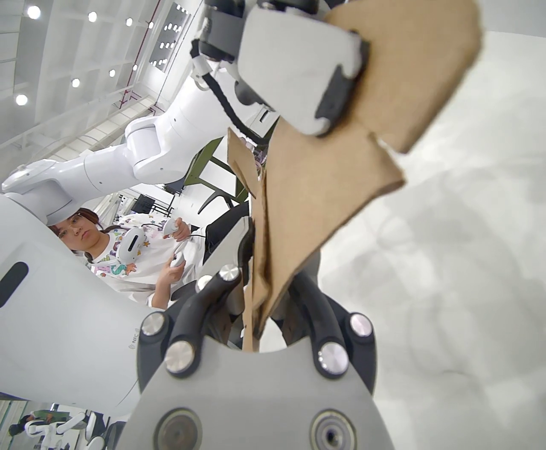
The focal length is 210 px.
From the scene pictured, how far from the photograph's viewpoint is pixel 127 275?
31.50 inches

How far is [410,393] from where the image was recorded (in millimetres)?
175

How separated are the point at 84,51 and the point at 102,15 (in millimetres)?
808

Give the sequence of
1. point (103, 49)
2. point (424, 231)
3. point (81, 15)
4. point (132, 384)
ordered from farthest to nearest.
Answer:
1. point (103, 49)
2. point (81, 15)
3. point (132, 384)
4. point (424, 231)

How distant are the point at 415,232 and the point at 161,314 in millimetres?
269

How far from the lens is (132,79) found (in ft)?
17.583

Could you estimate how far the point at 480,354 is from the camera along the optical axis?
0.148 meters

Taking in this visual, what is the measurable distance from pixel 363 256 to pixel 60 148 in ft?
22.148

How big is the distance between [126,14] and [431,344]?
6.947m

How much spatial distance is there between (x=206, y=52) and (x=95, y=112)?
6.996 m

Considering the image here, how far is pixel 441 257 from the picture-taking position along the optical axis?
8.03 inches

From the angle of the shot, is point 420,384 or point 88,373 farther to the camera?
point 88,373

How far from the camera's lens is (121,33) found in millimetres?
4379

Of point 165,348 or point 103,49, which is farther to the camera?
point 103,49

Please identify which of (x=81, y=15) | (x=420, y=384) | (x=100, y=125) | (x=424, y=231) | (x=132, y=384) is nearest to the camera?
(x=420, y=384)

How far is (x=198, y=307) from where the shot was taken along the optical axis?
0.069 meters

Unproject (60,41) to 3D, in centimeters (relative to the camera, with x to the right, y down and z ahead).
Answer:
(-377.8, -305.2, 318.0)

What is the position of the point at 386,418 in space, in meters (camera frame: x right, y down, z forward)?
(0.117, 0.208, 0.181)

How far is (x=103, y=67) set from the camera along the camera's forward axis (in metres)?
4.491

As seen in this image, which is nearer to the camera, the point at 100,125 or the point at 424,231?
the point at 424,231

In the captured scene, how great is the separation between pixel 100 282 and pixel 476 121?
65.5 cm

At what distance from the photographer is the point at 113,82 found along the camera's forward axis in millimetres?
5063

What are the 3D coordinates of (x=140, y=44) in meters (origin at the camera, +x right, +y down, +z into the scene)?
(-3.416, -4.438, 5.066)
